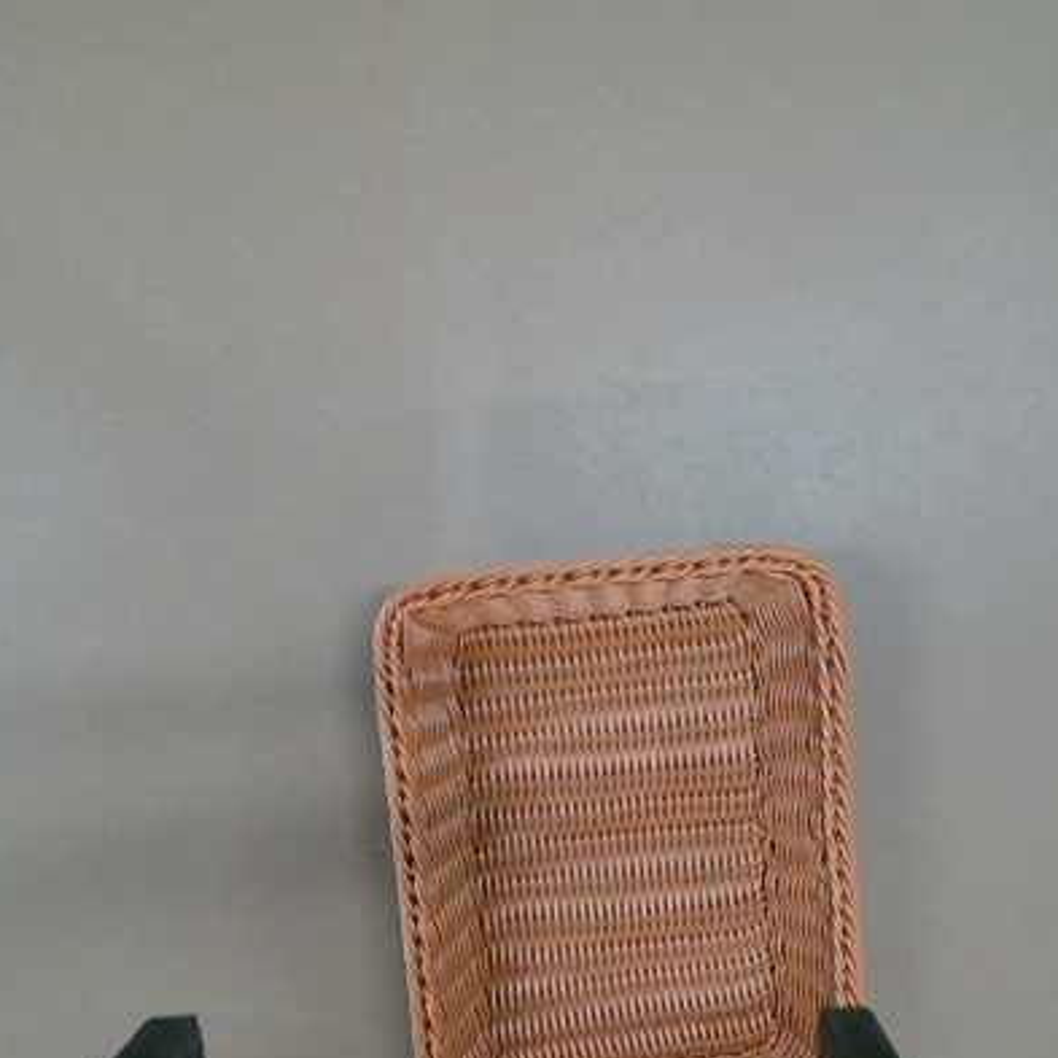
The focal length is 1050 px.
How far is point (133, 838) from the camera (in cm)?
60.2
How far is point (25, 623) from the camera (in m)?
0.590
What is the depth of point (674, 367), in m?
0.583
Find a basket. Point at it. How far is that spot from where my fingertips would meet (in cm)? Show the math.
Where the fingertips would meet: pixel (514, 1029), depth ≈ 16.4 cm
Basket: pixel (615, 733), depth ≈ 59.7 cm
Forward = object depth - fingertip depth = 59.7 - 16.4 = 43.3 cm
Right of the fingertips ≈ 2.9 cm
Down from the fingertips ≈ -1.2 cm
Distance = sqrt(forward^2 + right^2 + down^2) = sqrt(43.3^2 + 2.9^2 + (-1.2)^2) = 43.4 cm
